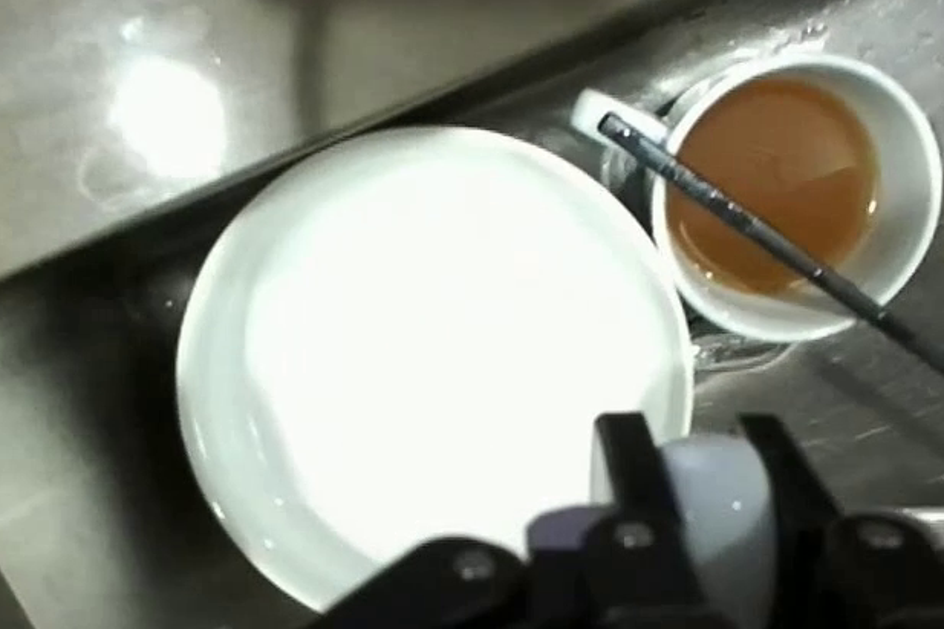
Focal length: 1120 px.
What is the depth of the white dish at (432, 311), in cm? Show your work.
Real size ≈ 15.6 cm
Opposite edges: (181, 420), (662, 276)
Size in pixels = √((662 − 181)² + (420 − 276)²) = 502 px
Depth = focal length × real size ÷ size in pixels = 1120 × 15.6 ÷ 502 = 34.8 cm
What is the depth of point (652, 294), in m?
0.347
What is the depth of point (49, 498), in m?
0.308
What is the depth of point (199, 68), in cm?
21.8
